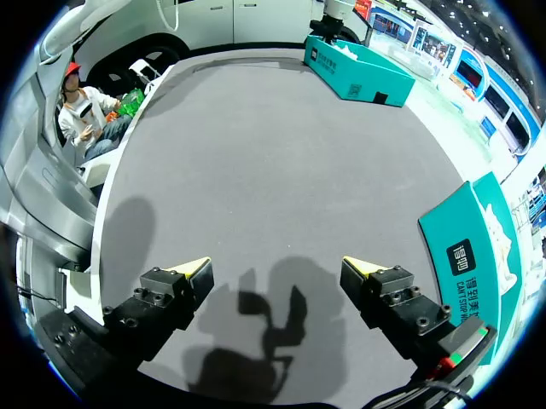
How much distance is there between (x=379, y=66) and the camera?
35.9 centimetres

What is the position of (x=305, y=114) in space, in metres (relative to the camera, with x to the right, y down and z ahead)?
(0.075, -0.200, 0.404)

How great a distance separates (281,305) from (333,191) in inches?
7.82

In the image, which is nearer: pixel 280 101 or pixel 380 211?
pixel 380 211

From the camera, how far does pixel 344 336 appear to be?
180 millimetres

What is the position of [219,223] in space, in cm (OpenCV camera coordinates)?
(-8.2, 4.0, 25.8)

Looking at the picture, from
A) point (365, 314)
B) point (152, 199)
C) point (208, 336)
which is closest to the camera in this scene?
point (365, 314)

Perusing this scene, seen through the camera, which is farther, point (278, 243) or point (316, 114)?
point (316, 114)

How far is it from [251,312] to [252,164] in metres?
0.238

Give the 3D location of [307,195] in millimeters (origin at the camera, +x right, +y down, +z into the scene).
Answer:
(53, -2, 289)

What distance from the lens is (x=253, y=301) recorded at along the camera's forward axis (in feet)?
0.675

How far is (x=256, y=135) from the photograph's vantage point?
0.356 meters

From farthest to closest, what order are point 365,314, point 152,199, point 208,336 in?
point 152,199, point 208,336, point 365,314

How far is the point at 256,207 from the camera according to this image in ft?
0.899

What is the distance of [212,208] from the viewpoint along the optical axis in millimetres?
270

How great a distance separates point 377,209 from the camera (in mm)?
282

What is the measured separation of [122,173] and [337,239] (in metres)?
0.453

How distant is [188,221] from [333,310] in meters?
0.251

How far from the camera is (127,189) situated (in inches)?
10.92

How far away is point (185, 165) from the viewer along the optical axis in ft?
1.016

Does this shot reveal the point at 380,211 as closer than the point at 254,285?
No

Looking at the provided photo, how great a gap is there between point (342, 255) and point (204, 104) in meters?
0.477

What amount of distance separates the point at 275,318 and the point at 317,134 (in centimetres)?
35.2
